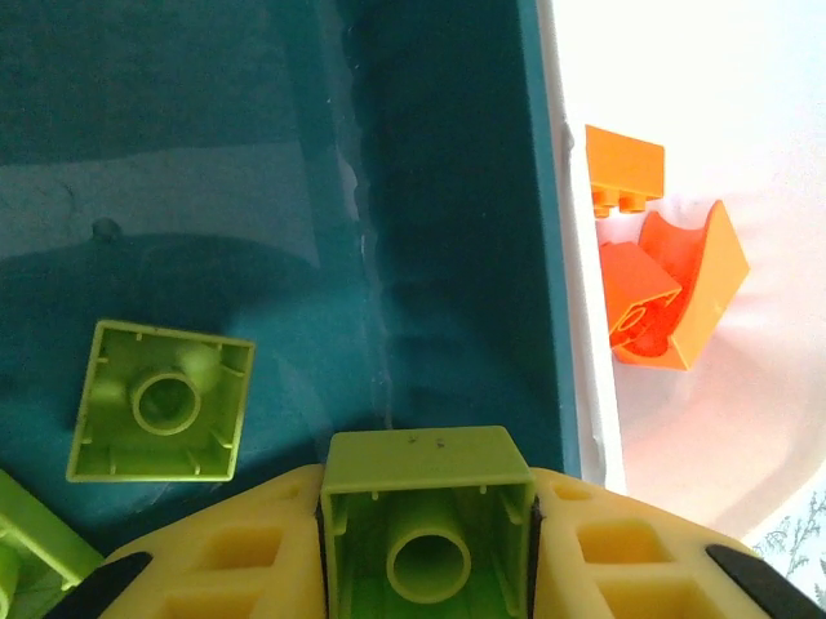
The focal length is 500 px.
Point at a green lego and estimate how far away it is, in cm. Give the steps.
Pixel: (164, 390)
Edges: (150, 480), (172, 330)
Apparent size = √((172 − 150)² + (480 − 330)²) = 152 px
Actual size ≈ 3.2 cm
Depth = focal length × actual size ÷ apparent size = 500 × 3.2 ÷ 152 = 10.5 cm
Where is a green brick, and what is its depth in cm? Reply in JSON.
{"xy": [44, 557], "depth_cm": 9.5}
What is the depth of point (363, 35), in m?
0.143
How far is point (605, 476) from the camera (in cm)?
12.3
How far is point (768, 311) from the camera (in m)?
0.229
